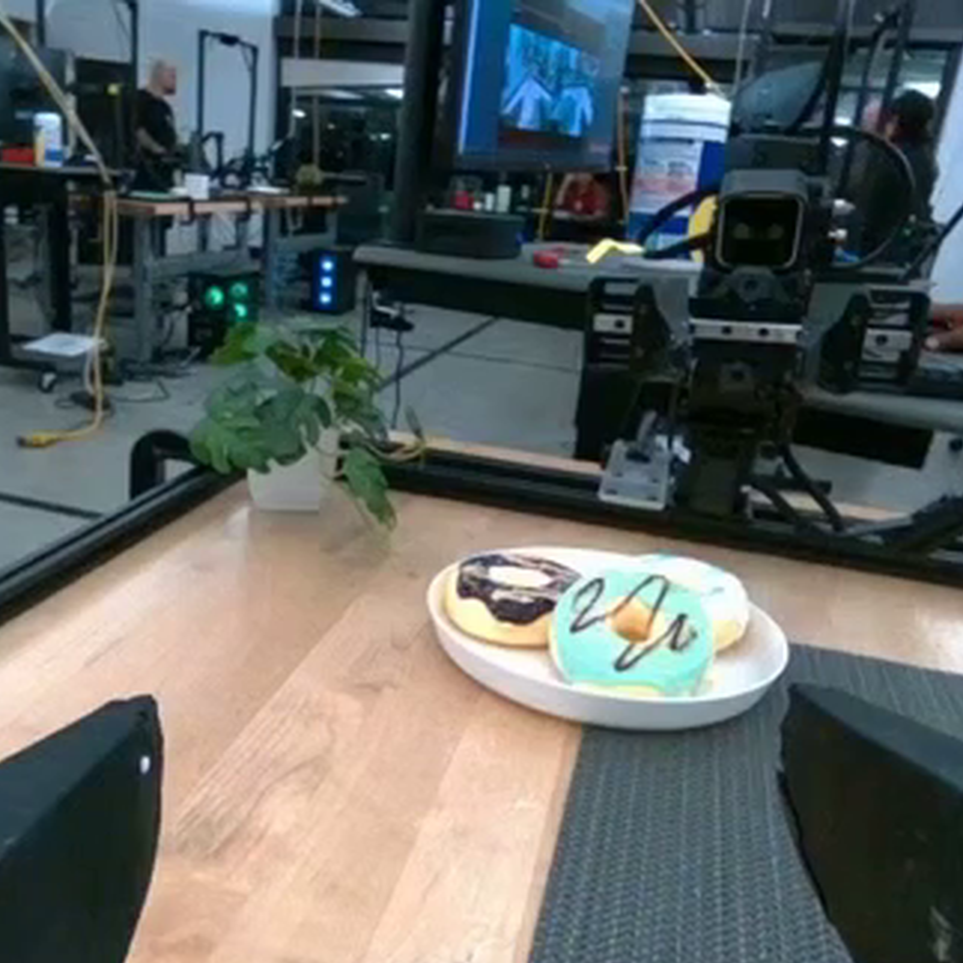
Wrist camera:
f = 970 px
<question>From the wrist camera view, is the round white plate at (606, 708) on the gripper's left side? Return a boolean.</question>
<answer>false</answer>
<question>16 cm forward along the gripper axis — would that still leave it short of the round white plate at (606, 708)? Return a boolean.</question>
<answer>true</answer>
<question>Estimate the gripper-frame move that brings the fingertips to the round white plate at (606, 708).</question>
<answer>right 9.9 cm, down 17.2 cm and forward 30.7 cm</answer>
